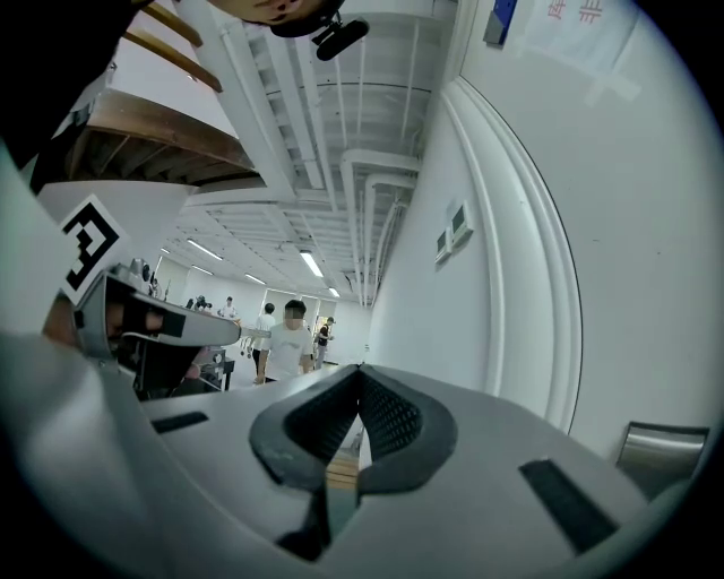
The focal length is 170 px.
How far away does point (x=489, y=380) sit from the point where this was shot? Roughly is fine. Tell me briefly. -> 0.2 meters from the camera.
Looking at this photo, what's the depth of point (x=258, y=305)? Roughly is fine. Tell me briefly. -> Around 4.3 meters.
From where this photo was taken, how far away is point (x=289, y=205)? Roughly is fine. Tell me briefly. -> 1.7 meters.
Estimate, in the real 3D scene, the distance from point (x=489, y=380) to point (x=335, y=156). Roughly is fine. Answer in a sentence. -> It comes to 1.6 meters.
